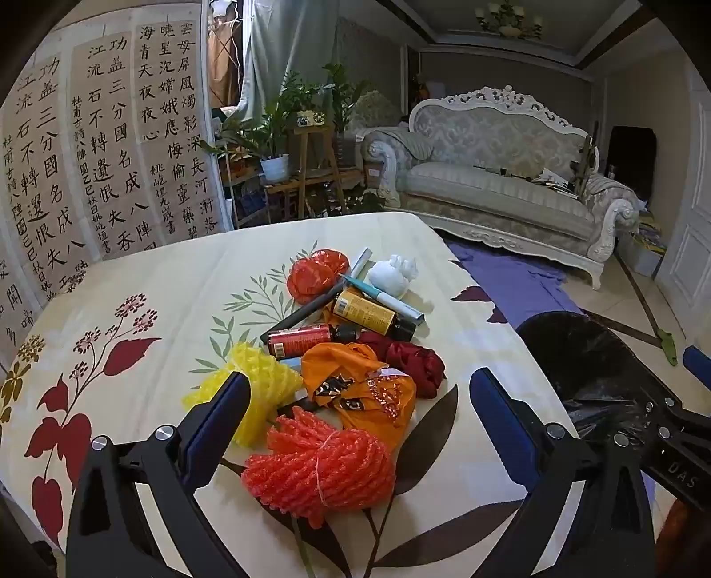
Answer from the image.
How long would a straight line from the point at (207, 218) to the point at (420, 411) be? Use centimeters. approx 121 centimeters
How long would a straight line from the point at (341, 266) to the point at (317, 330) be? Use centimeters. approx 10 centimeters
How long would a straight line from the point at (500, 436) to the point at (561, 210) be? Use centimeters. approx 166 centimeters
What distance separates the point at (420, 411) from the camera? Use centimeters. Approximately 18 centimeters.
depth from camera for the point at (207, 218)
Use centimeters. 105 centimeters or so.
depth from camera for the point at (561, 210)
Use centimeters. Estimated at 118 centimeters.
